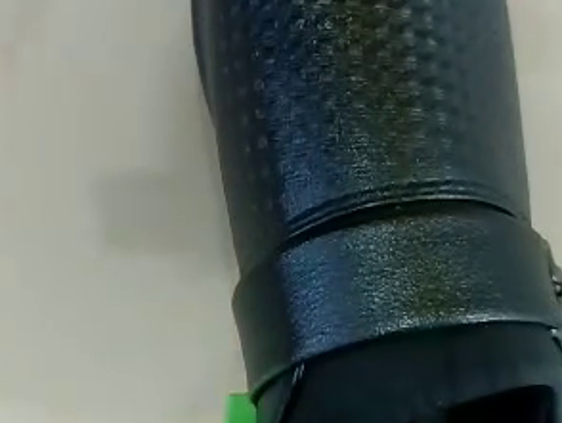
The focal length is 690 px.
[request] Estimate the camera's range to the spot at pixel x=205, y=188. (Unit: m) No need to be exact. Number only.
[reply] 0.24
[request] Tell me how far into the scene the spot at pixel x=482, y=238 sits, measured from the camera. (Unit: m) No need to be exact. Number only.
[reply] 0.12
[request] The spot at pixel x=241, y=194 and the spot at pixel x=205, y=188: distance, in m? No need to be exact. Number only.
[reply] 0.10
[request] Along the viewing direction, how far away is the spot at pixel x=46, y=8, in m? No need to be exact. Number only.
[reply] 0.21
[request] what is distance of the spot at pixel x=71, y=154 to the camera
(Unit: m) No need to be exact. Number only.
[reply] 0.23
[request] Estimate the distance between the camera and the spot at pixel x=148, y=222. (Unit: m) No need to be exact. Number only.
[reply] 0.24
